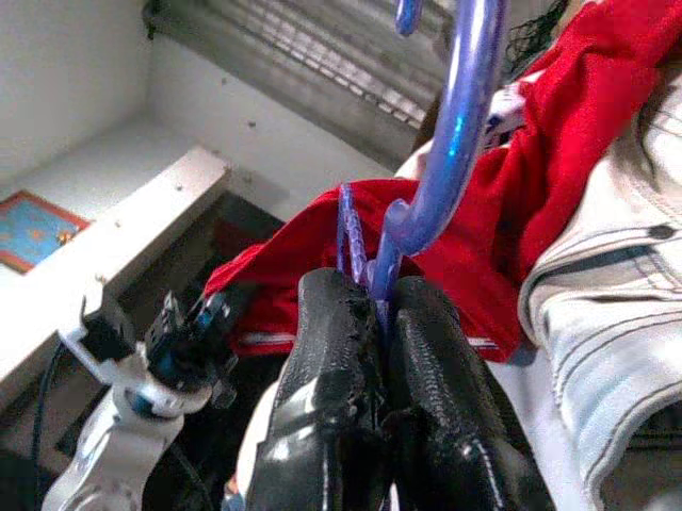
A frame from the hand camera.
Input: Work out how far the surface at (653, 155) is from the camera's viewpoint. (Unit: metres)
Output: ~0.217 metres.
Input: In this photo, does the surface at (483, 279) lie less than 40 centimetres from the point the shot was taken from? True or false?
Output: True.
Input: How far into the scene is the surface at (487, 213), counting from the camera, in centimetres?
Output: ~25.6 centimetres.
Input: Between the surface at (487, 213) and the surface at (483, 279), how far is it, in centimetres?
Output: ~4.0 centimetres.
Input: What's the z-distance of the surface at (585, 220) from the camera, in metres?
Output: ~0.212 metres.
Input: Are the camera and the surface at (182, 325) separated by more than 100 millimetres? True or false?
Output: True.
